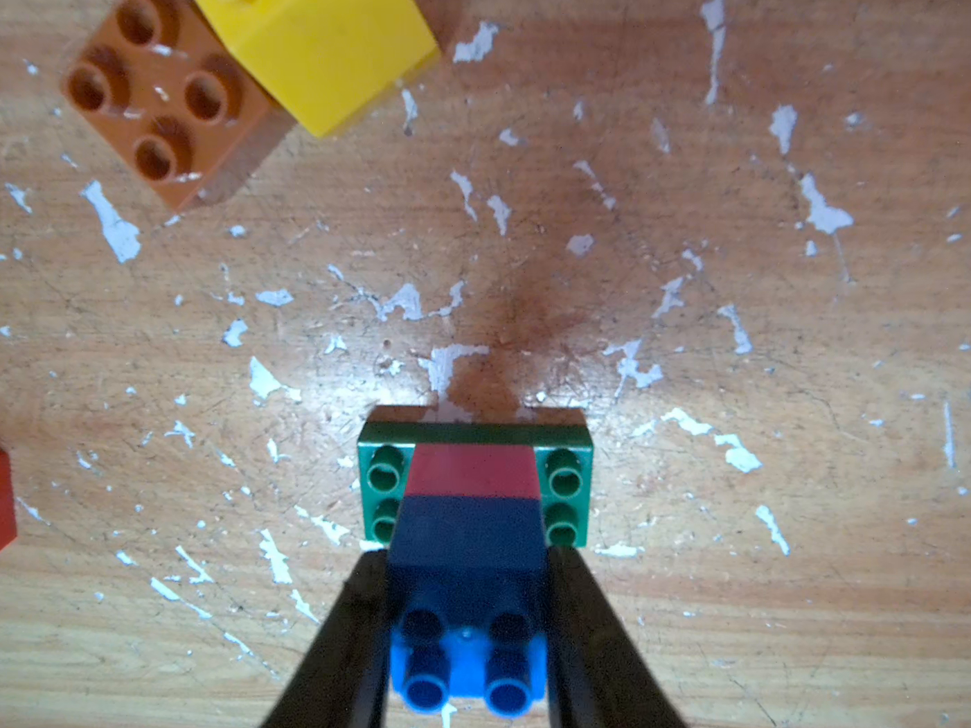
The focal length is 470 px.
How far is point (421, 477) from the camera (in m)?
0.108
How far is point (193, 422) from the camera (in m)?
0.135
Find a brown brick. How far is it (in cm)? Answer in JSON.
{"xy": [156, 89], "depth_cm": 8.8}
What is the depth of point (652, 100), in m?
0.103
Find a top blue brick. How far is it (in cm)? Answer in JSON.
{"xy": [469, 650], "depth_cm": 8.2}
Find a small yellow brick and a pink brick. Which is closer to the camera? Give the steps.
Small yellow brick: at (308, 10), depth ≈ 7.9 cm
Pink brick: at (472, 472), depth ≈ 11.0 cm
Compare the depths: 7.9 < 11.0
Answer: small yellow brick
